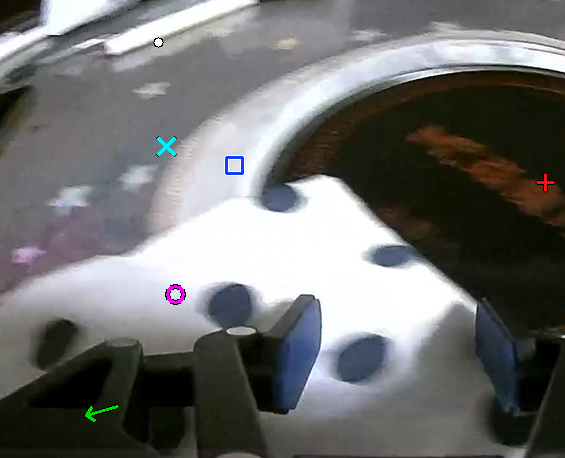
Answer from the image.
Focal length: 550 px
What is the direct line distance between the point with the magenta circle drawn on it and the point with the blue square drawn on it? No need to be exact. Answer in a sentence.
In the real scene, the point with the magenta circle drawn on it and the point with the blue square drawn on it are separated by 12cm, point to point.

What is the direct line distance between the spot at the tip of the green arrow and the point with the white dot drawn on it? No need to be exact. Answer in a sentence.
The spot at the tip of the green arrow and the point with the white dot drawn on it sit about 43cm from each other.

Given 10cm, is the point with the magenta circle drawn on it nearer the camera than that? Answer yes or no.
No.

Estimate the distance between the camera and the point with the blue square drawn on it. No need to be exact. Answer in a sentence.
The point with the blue square drawn on it sits 29cm from the camera.

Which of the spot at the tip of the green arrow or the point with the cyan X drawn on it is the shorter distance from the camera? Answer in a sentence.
In this photo, of the spot at the tip of the green arrow and the point with the cyan X drawn on it, the one closer to the camera is the spot at the tip of the green arrow.

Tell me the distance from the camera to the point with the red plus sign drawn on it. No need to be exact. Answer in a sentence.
Looking through the camera, the point with the red plus sign drawn on it is about 24cm away.

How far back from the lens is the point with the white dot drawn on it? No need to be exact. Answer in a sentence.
The point with the white dot drawn on it sits 45cm from the camera.

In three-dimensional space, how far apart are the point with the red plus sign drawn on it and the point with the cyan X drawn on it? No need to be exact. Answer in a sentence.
The direct distance between the point with the red plus sign drawn on it and the point with the cyan X drawn on it works out to 21cm.

